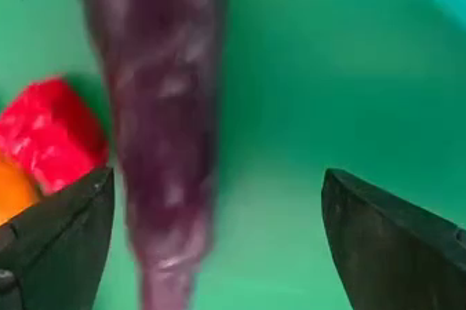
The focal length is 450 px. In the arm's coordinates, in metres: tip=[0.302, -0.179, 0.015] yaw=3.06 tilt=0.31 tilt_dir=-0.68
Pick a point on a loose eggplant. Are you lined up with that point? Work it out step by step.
Loose eggplant: at (149, 90)
Spot straight below the gripper: (238, 153)
Offset right in the picture ~ -0.018 m
Offset up in the picture ~ 0.023 m
Picture right, in the arm's axes = (cos(yaw), sin(yaw)) = (cos(3.06), sin(3.06)) = (-0.997, 0.082)
Picture up, in the arm's axes = (-sin(yaw), cos(yaw)) = (-0.082, -0.997)
Move = offset right * picture right + offset up * picture up = -0.018 * (-0.997, 0.082) + 0.023 * (-0.082, -0.997) = (0.016, -0.024) m
Target = tip + move = (0.302, -0.179) + (0.016, -0.024) = (0.318, -0.203) m
Distance to move = sqrt(0.016**2 + (-0.024)**2) = 0.029 m
Lined up (within 0.02 m)? 0.029 >= 0.02, so no
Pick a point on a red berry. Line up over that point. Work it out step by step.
Red berry: at (53, 130)
Spot straight below the gripper: (238, 153)
Offset right in the picture ~ -0.049 m
Offset up in the picture ~ 0.010 m
Picture right, in the arm's axes = (cos(yaw), sin(yaw)) = (cos(3.06), sin(3.06)) = (-0.997, 0.082)
Picture up, in the arm's axes = (-sin(yaw), cos(yaw)) = (-0.082, -0.997)
Move = offset right * picture right + offset up * picture up = -0.049 * (-0.997, 0.082) + 0.010 * (-0.082, -0.997) = (0.048, -0.014) m
Target = tip + move = (0.302, -0.179) + (0.048, -0.014) = (0.350, -0.193) m
Distance to move = sqrt(0.048**2 + (-0.014)**2) = 0.050 m
Lined up before moving (within 0.02 m)? 0.050 >= 0.02, so no
